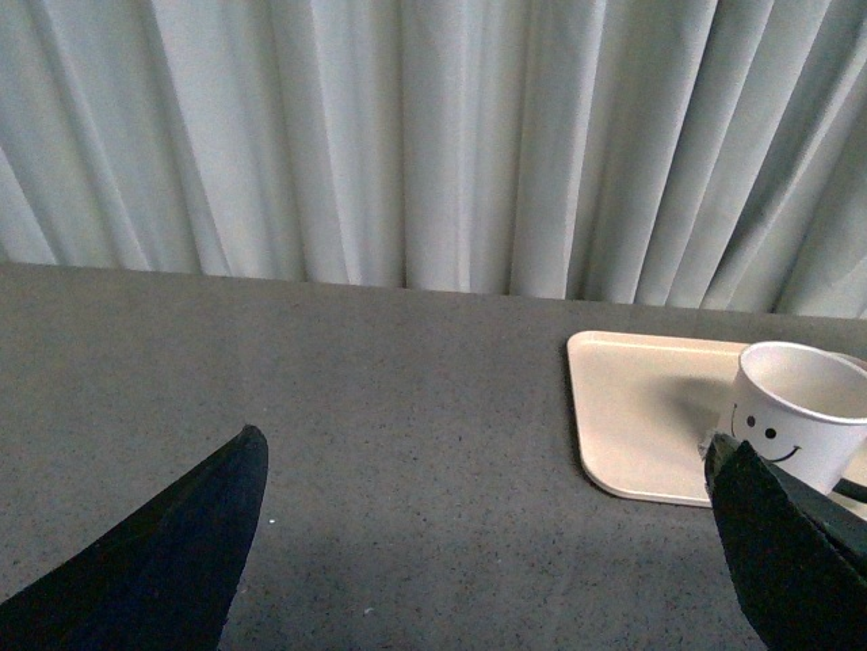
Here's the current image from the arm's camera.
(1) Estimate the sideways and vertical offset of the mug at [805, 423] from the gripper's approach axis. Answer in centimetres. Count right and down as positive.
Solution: (23.4, 15.5)
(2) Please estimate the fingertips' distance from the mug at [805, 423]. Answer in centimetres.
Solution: 34.1
